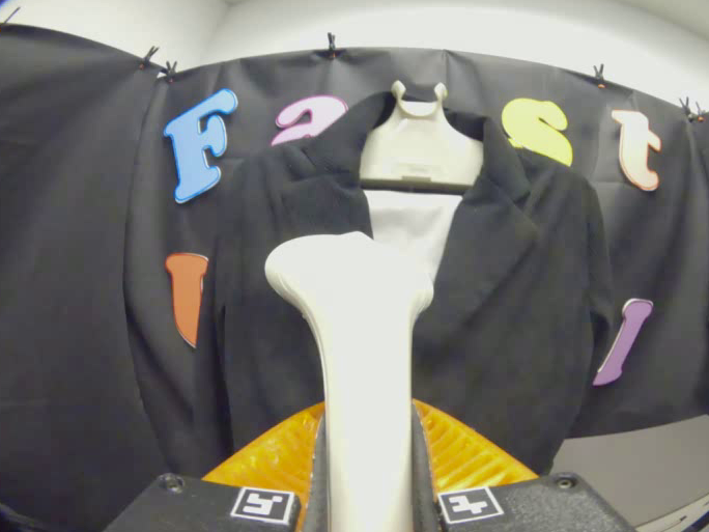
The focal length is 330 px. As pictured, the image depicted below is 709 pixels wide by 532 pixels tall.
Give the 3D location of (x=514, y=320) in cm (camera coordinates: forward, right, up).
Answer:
(26.1, 13.7, -5.4)

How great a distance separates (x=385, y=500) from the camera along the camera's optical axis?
0.082m

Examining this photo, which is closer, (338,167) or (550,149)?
(338,167)

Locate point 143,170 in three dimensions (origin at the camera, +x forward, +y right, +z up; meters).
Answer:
(0.771, -0.604, 0.310)

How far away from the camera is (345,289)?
141 millimetres

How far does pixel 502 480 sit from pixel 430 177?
28.6 cm

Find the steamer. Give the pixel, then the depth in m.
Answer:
(361, 389), 0.116 m

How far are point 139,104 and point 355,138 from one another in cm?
87.1

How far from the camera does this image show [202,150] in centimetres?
78.7

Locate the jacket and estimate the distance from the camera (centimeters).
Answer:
(521, 306), 26.2 centimeters

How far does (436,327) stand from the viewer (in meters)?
0.257

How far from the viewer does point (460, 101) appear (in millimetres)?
740

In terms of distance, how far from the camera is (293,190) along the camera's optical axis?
0.926ft

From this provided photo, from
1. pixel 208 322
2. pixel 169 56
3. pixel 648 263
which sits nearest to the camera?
pixel 208 322

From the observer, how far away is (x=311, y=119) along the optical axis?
80.5cm

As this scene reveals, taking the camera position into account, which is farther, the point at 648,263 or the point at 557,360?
the point at 648,263

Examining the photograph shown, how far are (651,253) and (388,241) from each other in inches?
33.66

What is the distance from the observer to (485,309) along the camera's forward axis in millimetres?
263

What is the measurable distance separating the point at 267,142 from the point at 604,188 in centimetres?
89.9
